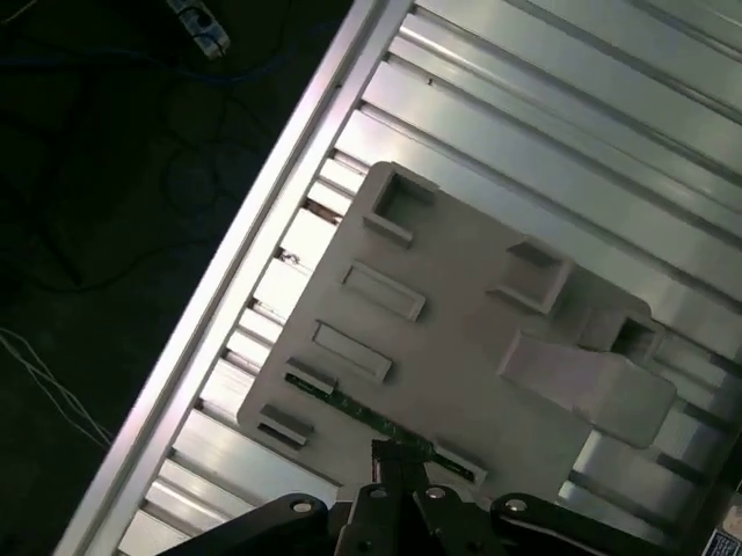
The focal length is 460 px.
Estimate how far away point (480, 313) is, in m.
0.312
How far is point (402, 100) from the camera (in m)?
0.324
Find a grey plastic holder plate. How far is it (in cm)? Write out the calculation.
Pixel: (423, 290)
Edge pixels: (305, 291), (585, 442)
Span in pixels = sqrt((585 - 305)^2 + (442 - 291)^2) = 318 px
Actual span ≈ 21.7 cm
Distance from the camera = focal length * actual span / span in pixels = 460 * 21.7 / 318 = 31.4 cm
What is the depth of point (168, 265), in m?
1.146
